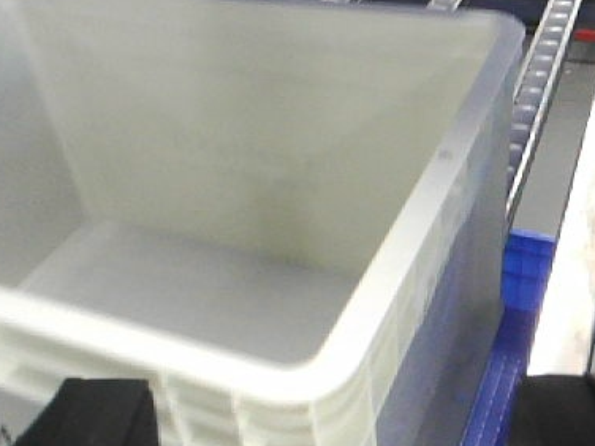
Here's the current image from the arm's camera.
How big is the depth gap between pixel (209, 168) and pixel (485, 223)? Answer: 12.9 cm
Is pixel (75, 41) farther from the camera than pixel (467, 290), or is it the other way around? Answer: pixel (75, 41)
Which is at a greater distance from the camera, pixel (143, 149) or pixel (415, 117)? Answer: pixel (143, 149)
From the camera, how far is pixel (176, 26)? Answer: 51.7 cm
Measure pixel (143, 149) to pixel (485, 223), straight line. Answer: 27.6 cm
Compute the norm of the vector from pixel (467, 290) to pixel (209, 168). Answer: 21.4 cm
